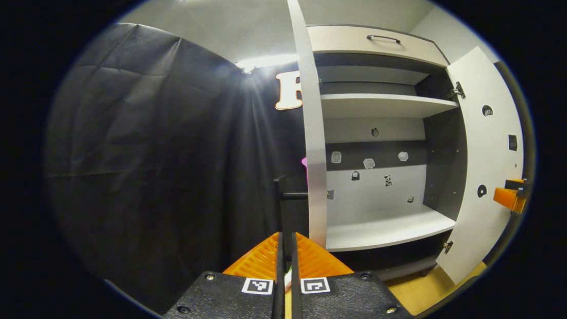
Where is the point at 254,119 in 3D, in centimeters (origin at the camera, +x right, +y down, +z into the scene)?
(-14.8, -23.2, 80.5)

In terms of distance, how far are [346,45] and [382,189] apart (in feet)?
1.69

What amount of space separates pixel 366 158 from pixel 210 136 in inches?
26.28

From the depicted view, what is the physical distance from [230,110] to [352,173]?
0.69 m

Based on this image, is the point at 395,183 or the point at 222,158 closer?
the point at 395,183

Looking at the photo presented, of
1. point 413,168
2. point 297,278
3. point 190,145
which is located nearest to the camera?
point 297,278

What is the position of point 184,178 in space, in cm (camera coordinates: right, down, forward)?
(-41.4, 8.7, 60.0)

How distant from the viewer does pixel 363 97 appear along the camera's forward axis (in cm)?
28.6

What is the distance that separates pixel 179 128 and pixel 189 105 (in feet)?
0.42

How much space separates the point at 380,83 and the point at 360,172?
0.37 meters

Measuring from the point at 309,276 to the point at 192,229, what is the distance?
731mm

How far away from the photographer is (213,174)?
0.72 m

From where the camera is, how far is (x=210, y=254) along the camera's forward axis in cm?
63.6

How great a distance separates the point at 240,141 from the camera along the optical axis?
0.81 metres

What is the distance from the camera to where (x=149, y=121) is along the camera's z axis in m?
0.46

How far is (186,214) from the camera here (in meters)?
0.58

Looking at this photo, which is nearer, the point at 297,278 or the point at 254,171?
the point at 297,278

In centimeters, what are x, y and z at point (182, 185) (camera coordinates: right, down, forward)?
(-42.3, 12.3, 58.7)

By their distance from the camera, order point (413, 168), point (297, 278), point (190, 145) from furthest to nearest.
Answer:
point (190, 145) > point (413, 168) > point (297, 278)

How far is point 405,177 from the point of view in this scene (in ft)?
1.53

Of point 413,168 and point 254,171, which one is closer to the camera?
point 413,168

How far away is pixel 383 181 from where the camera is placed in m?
0.49

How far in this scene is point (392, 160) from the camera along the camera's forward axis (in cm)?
48.2
